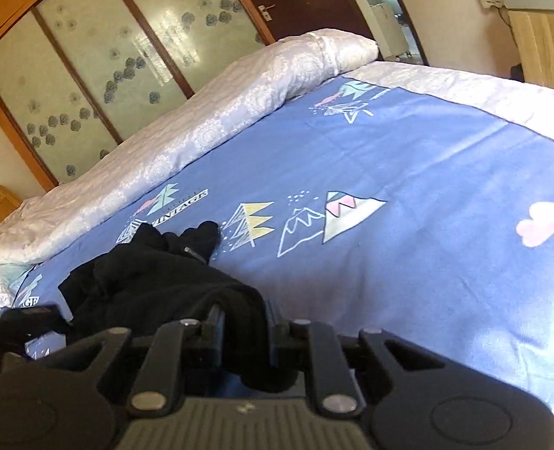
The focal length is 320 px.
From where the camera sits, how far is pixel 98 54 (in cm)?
178.1

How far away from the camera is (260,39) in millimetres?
2011

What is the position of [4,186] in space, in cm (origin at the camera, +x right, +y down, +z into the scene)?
(-175.4, -27.1, 157.2)

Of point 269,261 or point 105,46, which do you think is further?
point 105,46

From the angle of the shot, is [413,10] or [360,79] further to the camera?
[413,10]

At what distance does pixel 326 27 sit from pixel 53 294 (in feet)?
8.230

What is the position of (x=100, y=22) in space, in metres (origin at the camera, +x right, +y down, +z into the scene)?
(-1.158, -1.402, 1.679)

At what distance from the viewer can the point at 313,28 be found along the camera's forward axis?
219.8cm

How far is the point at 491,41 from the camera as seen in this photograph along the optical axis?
1.212 metres

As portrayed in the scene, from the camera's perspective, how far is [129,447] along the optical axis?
4.0 cm

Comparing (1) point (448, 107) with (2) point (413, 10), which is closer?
(1) point (448, 107)

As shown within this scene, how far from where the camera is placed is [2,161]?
1.610 m

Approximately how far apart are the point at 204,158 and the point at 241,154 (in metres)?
0.188

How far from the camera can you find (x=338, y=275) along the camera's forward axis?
34.1 cm

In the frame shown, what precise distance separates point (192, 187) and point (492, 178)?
2.162ft

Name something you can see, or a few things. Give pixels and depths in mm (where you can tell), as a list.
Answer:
- rolled white quilt (207,127): 925 mm
- sheet (402,161): 451 mm
- wooden wardrobe (99,53): 1776 mm
- pants (155,274)

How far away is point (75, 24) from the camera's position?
1.624 metres

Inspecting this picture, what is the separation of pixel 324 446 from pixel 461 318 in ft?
0.776
